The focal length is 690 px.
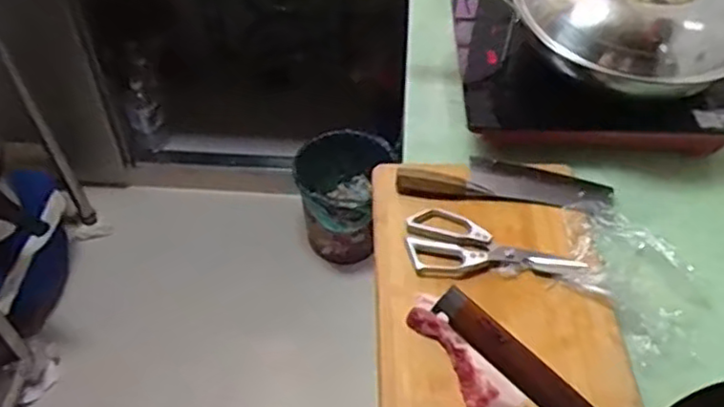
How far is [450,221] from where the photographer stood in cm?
88.3

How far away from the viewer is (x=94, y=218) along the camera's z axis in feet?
6.62

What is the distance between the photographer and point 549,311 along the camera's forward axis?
0.80m

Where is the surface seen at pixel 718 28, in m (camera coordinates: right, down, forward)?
(0.475, -0.234, 0.917)

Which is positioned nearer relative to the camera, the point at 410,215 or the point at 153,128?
the point at 410,215

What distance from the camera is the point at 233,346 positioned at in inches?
85.97

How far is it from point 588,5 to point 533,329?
493 mm

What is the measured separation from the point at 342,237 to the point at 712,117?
0.99 meters

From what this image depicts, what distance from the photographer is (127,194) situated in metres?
2.13

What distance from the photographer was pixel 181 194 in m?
2.11

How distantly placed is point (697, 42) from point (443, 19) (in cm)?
37.8

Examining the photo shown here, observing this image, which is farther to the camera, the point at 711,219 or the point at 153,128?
the point at 153,128

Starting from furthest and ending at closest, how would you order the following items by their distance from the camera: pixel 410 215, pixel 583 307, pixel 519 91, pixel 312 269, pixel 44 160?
pixel 312 269
pixel 44 160
pixel 519 91
pixel 410 215
pixel 583 307

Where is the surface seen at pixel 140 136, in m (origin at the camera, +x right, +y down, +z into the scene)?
(-0.656, -0.200, 2.042)

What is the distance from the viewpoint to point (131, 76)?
1934 mm

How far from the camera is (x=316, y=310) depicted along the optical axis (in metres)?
2.23

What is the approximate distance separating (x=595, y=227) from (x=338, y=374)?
58.53 inches

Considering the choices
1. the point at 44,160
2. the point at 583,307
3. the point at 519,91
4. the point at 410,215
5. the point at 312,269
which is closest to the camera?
the point at 583,307

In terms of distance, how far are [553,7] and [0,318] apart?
1.32m

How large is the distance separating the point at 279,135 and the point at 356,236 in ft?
1.62

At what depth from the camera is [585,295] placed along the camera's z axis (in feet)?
2.68

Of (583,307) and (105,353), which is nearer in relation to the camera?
(583,307)

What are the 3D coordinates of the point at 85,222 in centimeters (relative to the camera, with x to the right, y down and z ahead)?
(-80.9, 5.4, 201.2)
